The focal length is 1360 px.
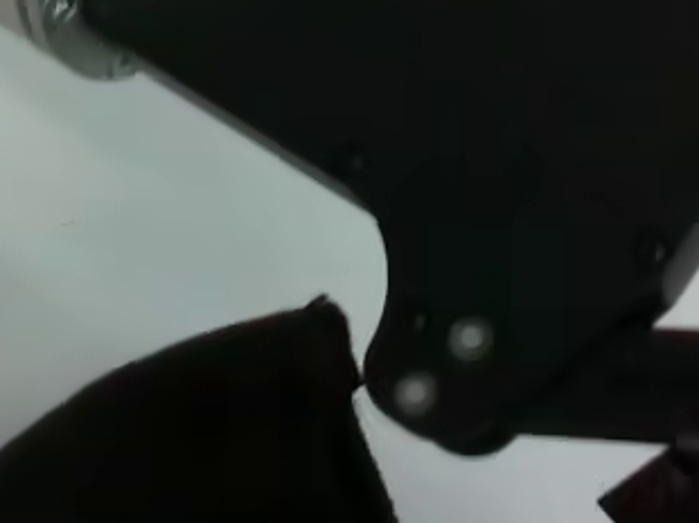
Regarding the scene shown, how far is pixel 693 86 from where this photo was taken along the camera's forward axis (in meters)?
0.169

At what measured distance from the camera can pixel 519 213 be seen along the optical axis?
174 mm

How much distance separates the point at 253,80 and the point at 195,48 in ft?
0.035

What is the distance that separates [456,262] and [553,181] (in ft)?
0.052

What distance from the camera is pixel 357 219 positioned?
464 millimetres

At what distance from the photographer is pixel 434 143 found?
0.587 ft

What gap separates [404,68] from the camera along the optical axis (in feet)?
0.598

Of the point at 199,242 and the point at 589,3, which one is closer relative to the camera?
the point at 589,3

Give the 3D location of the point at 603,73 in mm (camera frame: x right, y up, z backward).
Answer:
(32, 24, -173)

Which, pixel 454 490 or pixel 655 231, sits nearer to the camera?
pixel 655 231

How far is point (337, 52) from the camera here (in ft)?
0.611

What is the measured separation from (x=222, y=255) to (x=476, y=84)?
0.831ft

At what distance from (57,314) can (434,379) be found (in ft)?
0.745

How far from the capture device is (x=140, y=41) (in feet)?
0.646

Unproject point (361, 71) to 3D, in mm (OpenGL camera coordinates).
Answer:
(2, 26, -185)

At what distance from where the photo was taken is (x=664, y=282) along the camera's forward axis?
0.550 feet

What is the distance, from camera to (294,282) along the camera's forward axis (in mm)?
435

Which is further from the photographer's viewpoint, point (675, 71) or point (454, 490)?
point (454, 490)

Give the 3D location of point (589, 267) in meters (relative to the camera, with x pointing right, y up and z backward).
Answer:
(0.029, -0.001, -0.170)

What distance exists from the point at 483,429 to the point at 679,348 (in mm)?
26

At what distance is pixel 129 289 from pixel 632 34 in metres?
0.250
